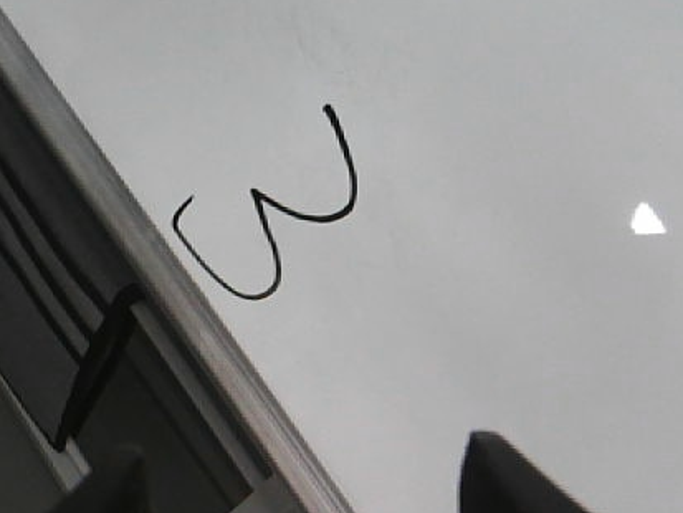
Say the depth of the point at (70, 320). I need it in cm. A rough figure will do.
~56cm
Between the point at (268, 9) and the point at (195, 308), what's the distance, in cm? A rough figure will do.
~14cm
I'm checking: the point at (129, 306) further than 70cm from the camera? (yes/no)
no
